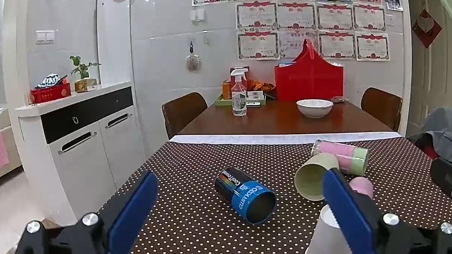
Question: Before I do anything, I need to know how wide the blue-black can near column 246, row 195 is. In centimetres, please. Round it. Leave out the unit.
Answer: 6

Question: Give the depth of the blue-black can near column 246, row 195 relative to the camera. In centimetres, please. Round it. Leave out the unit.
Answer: 35

